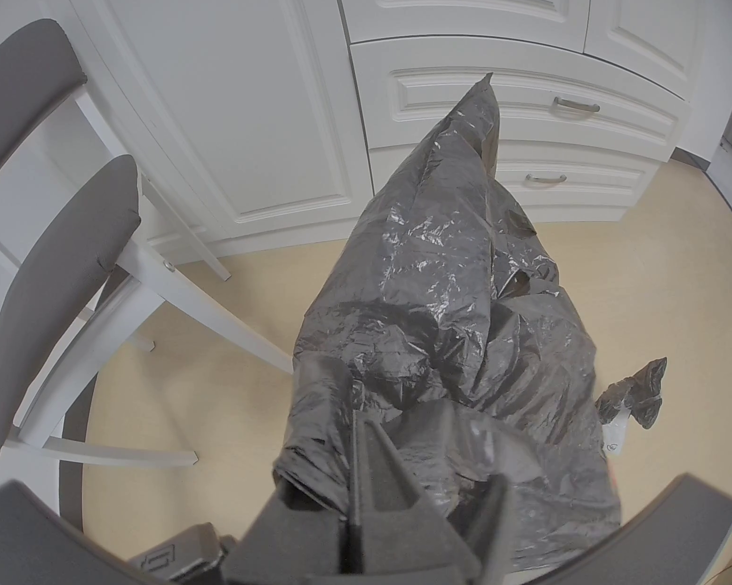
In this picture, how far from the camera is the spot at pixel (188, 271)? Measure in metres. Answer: Approximately 0.688 m
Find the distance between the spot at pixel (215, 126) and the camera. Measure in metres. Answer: Approximately 0.337 m
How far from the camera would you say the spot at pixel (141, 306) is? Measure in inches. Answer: Approximately 6.7 in
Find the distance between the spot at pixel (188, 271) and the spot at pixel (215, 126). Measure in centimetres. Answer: Approximately 53.2 cm
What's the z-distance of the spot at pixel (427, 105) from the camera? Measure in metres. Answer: Approximately 0.337 m
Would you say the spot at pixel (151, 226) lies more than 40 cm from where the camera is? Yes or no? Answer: Yes
